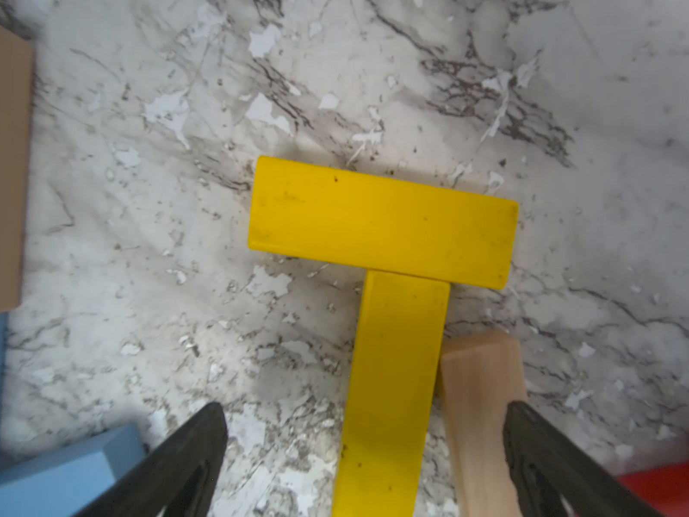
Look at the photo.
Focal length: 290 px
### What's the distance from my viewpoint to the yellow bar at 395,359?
4.0 inches

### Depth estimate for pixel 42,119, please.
4.3 inches

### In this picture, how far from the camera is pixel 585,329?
4.6 inches

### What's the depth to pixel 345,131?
4.4 inches

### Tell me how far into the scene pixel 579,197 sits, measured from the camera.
4.4 inches

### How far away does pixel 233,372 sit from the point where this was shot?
4.6 inches

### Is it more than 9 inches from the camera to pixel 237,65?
no

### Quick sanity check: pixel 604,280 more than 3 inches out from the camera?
yes

